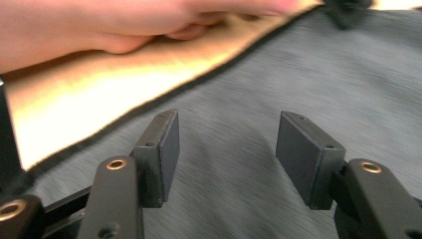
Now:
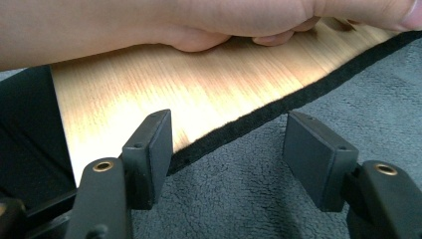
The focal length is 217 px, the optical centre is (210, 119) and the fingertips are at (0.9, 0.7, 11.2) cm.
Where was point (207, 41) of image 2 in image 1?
[130, 42]
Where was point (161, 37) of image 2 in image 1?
[90, 44]
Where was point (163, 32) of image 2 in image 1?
[89, 39]
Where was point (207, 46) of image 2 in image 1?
[132, 46]
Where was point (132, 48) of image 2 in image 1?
[71, 55]
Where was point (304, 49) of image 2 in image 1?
[216, 38]
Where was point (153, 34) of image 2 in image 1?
[82, 42]
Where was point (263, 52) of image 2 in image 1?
[182, 45]
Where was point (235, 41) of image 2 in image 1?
[160, 39]
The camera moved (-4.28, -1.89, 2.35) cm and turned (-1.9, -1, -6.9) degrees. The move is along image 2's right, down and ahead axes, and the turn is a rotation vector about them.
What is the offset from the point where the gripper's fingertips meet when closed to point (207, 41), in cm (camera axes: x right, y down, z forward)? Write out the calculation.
In image 1: (130, 42)
Lens distortion: small
Corrected for the turn = (130, 42) rotated by (1.9, 1, 6.9) degrees = (144, 25)
Parallax in x = 144 - 207 = -63 px
Pixels from centre = 144 - 210 = -66 px
Depth = (focal length * move right - pixels from centre * move ahead) / parallax = (217 * (-4.28) - (-66) * 2.35) / (-63) = (-928.76 - (-155.1)) / (-63) = -773.66 / (-63) = 12.3 cm
Right of the camera = (x - centre x) * depth / focal length = (207 - 210) * 12.3 / 217 = -0.2 cm
Down from the camera = (y - centre y) * depth / focal length = (41 - 119) * 12.3 / 217 = -4.4 cm
From the fingertips = (right, down, depth) - fingertips = (-0.2, -4.4, 12.3) - (0.9, 0.7, 11.2) = (-1.1, -5.1, 1.1) cm
If I closed now, would that point be between the fingertips? no
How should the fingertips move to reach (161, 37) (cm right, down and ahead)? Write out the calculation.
In image 1: (90, 44)
Lens distortion: small
Corrected for the turn = (90, 44) rotated by (1.9, 1, 6.9) degrees = (104, 23)
Parallax in x = 104 - 161 = -57 px
Pixels from centre = 104 - 210 = -106 px
Depth = (focal length * move right - pixels from centre * move ahead) / parallax = (217 * (-4.28) - (-106) * 2.35) / (-57) = (-928.76 - (-249.1)) / (-57) = -679.66 / (-57) = 11.9 cm
Right of the camera = (x - centre x) * depth / focal length = (161 - 210) * 11.9 / 217 = -2.7 cm
Down from the camera = (y - centre y) * depth / focal length = (37 - 119) * 11.9 / 217 = -4.5 cm
From the fingertips = (right, down, depth) - fingertips = (-2.7, -4.5, 11.9) - (0.9, 0.7, 11.2) = (-3.6, -5.2, 0.7) cm
If I closed now, would that point be between the fingertips? no
